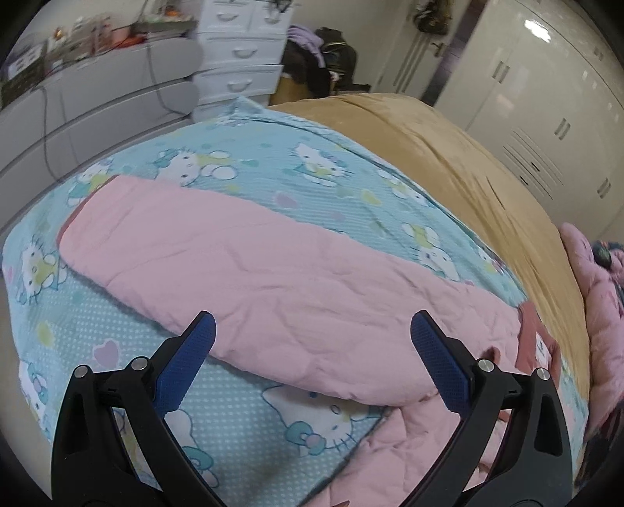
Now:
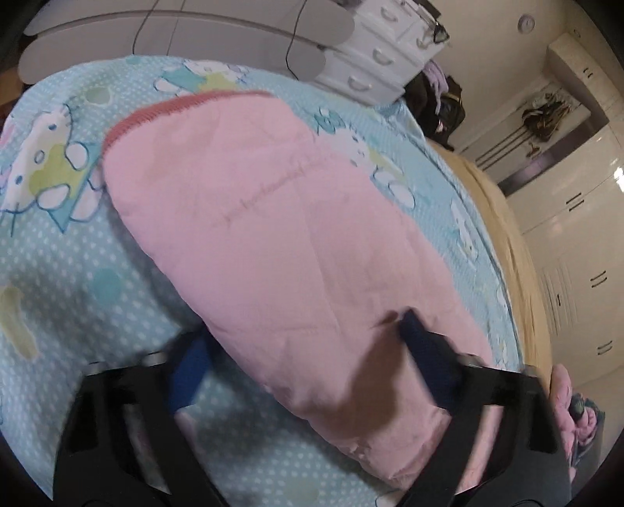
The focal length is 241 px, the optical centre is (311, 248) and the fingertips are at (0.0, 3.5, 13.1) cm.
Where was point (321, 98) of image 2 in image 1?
[160, 145]
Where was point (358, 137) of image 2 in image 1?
[188, 154]
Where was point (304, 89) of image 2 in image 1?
[148, 146]
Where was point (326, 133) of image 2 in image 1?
[163, 169]
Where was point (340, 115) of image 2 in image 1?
[174, 147]
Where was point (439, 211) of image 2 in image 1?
[272, 162]
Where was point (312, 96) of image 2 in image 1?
[154, 148]
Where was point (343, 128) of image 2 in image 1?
[176, 156]
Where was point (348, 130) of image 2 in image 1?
[181, 154]
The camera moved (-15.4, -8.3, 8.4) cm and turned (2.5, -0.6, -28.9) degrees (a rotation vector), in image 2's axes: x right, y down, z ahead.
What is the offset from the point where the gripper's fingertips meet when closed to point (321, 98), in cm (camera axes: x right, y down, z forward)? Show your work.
Same point in image 1: (160, 145)
Lens distortion: too large to triangulate
Depth by eye ~ 25.6 cm
Right of the camera ~ 1.2 cm
Down from the camera ~ -18.5 cm
Offset = (right, down, depth) - fingertips = (1.2, -18.5, 25.6) - (0.0, 3.5, 13.1) = (1.2, -22.0, 12.5) cm
Between the fingers? no
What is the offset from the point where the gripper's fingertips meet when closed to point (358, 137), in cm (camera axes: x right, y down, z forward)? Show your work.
Same point in image 1: (188, 154)
Lens distortion: too large to triangulate
Depth by eye ~ 25.3 cm
Right of the camera ~ 5.4 cm
Down from the camera ~ -12.8 cm
Offset = (right, down, depth) - fingertips = (5.4, -12.8, 25.3) - (0.0, 3.5, 13.1) = (5.4, -16.3, 12.2) cm
Between the fingers? no
